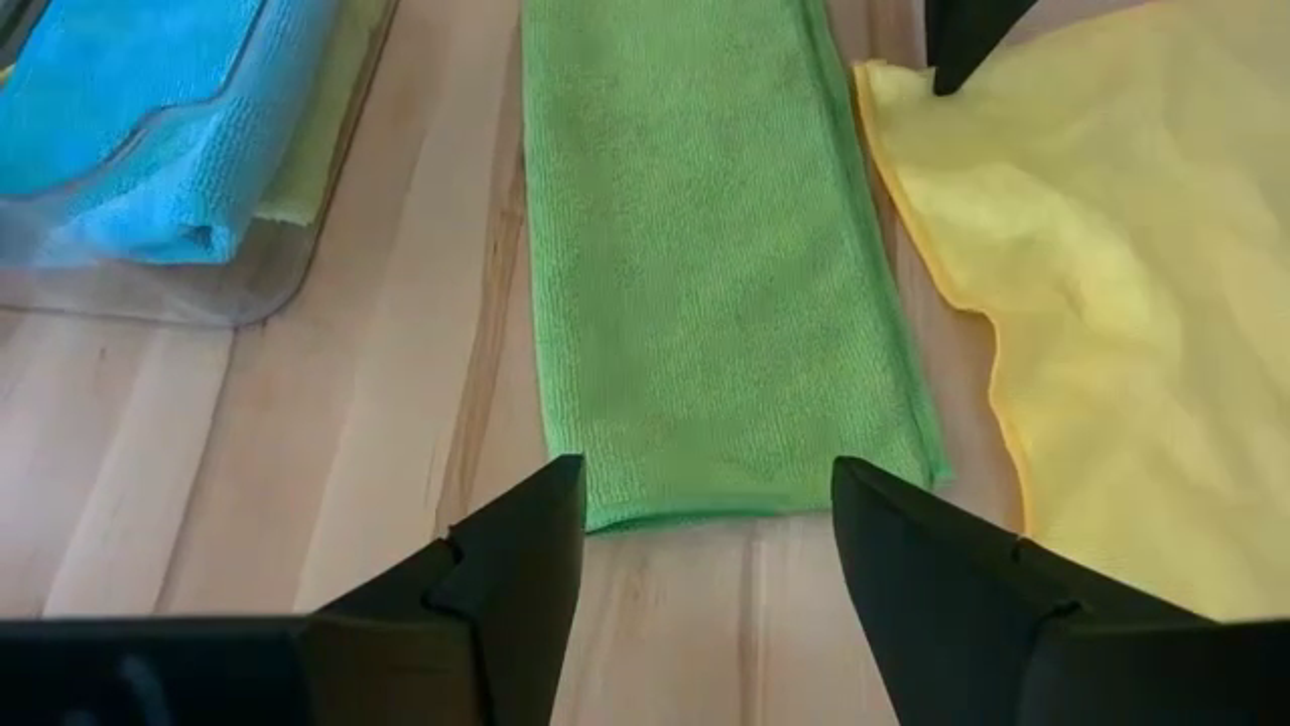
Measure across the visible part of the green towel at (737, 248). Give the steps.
Actual size ≈ 15.2 cm
Edges: (533, 268), (878, 235)
Size in pixels = √((878 − 533)² + (268 − 235)²) = 347 px
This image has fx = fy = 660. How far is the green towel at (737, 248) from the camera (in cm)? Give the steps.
Depth = focal length × actual size ÷ size in pixels = 660 × 15.2 ÷ 347 = 28.9 cm
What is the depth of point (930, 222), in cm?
29.0
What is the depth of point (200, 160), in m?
0.221
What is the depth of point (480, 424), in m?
0.256
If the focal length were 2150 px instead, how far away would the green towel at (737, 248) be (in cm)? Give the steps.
Depth = focal length × actual size ÷ size in pixels = 2150 × 15.2 ÷ 347 = 94.2 cm
